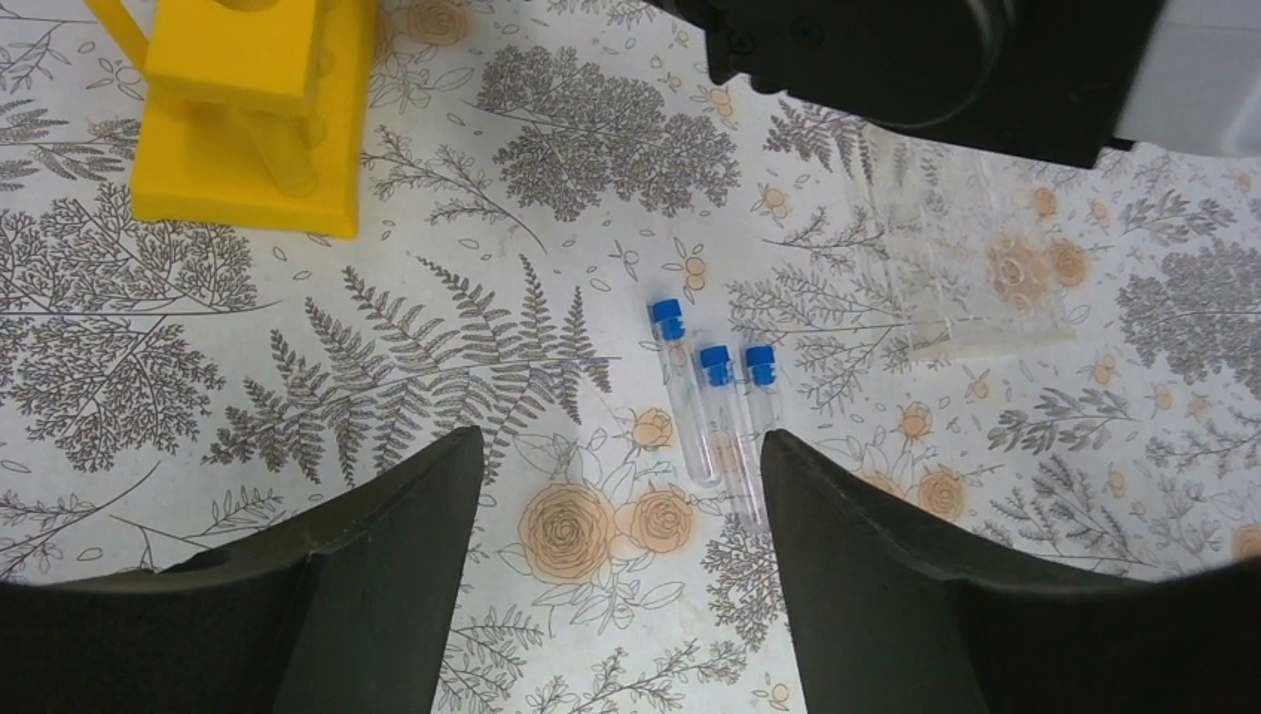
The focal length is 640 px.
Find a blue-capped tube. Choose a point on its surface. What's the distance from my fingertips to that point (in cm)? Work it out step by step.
Where the fingertips would meet: pixel (624, 444), depth ≈ 14.9 cm
Blue-capped tube: pixel (675, 353), depth ≈ 29.3 cm
Forward = object depth − fingertip depth = 29.3 − 14.9 = 14.4 cm
Right of the fingertips ≈ 2.1 cm
Down from the fingertips ≈ -2.4 cm
Distance = √(forward² + right² + down²) = √(14.4² + 2.1² + (-2.4)²) = 14.7 cm
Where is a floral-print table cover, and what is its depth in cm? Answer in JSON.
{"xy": [238, 363], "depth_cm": 24.1}
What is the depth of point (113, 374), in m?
0.229
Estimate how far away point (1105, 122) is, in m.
0.115
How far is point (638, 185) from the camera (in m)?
0.306
